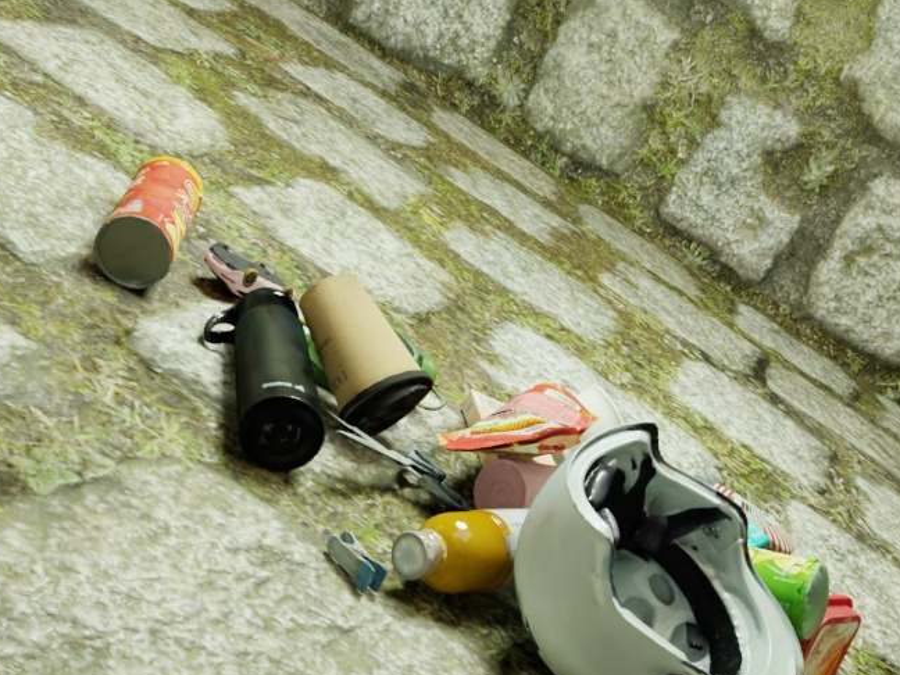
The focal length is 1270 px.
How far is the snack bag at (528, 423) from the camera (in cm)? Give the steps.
Edge pixels: (452, 451), (570, 391)
Physical size parallel to the image plane ~ 12.5 cm
Apparent size = sqrt((570 - 452)**2 + (451 - 391)**2) = 132 px
Distance from the camera = focal length * physical size / apparent size = 1270 * 12.5 / 132 = 120.3 cm
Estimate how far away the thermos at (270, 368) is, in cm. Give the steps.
Edge pixels: (239, 298), (300, 467)
Physical size parallel to the image plane ~ 15.5 cm
Apparent size = sqrt((300 - 239)**2 + (467 - 298)**2) = 180 px
Distance from the camera = focal length * physical size / apparent size = 1270 * 15.5 / 180 = 109.4 cm
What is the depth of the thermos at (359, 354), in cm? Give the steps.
Edge pixels: (306, 290), (403, 417)
Physical size parallel to the image plane ~ 14.6 cm
Apparent size = sqrt((403 - 306)**2 + (417 - 290)**2) = 160 px
Distance from the camera = focal length * physical size / apparent size = 1270 * 14.6 / 160 = 115.9 cm
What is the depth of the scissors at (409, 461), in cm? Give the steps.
Edge pixels: (333, 412), (469, 509)
Physical size parallel to the image plane ~ 14.6 cm
Apparent size = sqrt((469 - 333)**2 + (509 - 412)**2) = 167 px
Distance from the camera = focal length * physical size / apparent size = 1270 * 14.6 / 167 = 111.0 cm
